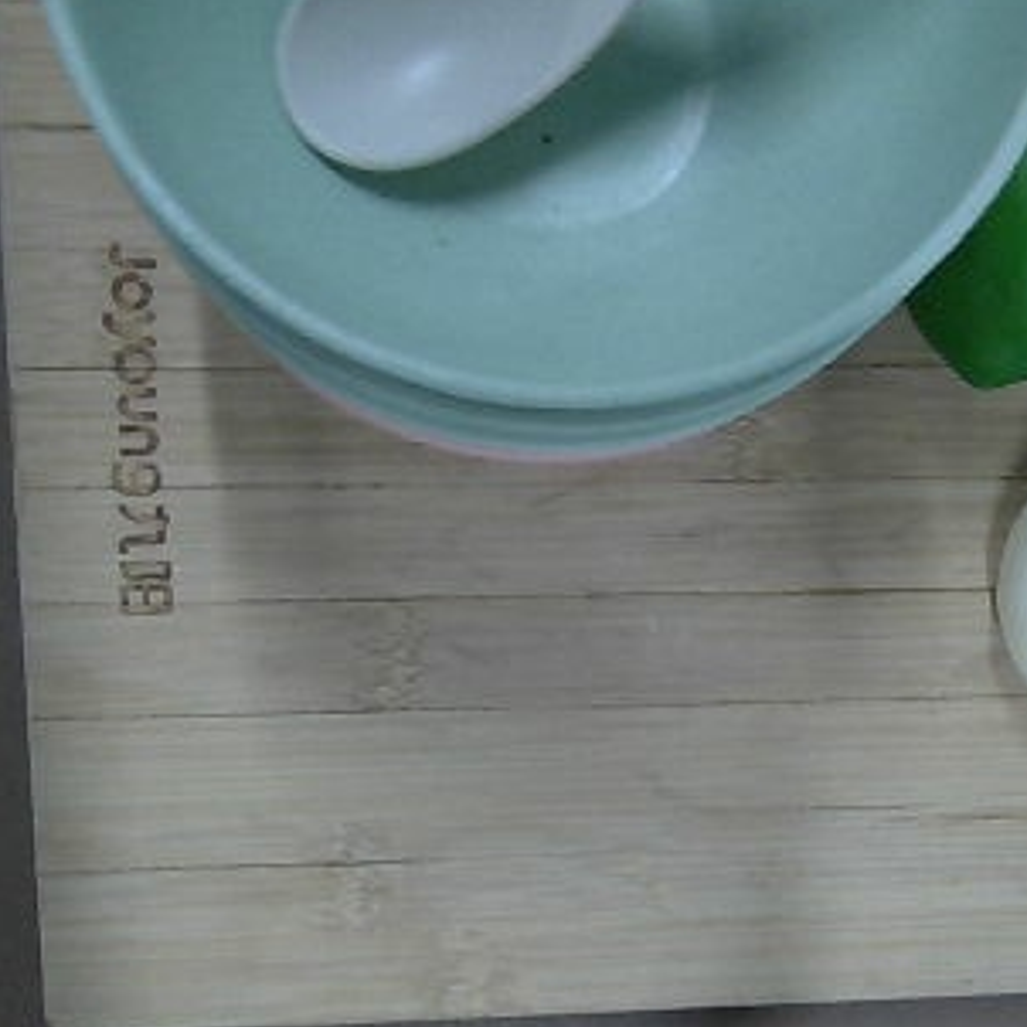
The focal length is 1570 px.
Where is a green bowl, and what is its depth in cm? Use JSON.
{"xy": [559, 103], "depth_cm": 25.2}
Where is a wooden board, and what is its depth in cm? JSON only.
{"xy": [525, 817], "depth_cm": 32.0}
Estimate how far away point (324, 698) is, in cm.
31.3
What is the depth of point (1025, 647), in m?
0.31
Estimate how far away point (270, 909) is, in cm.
31.7
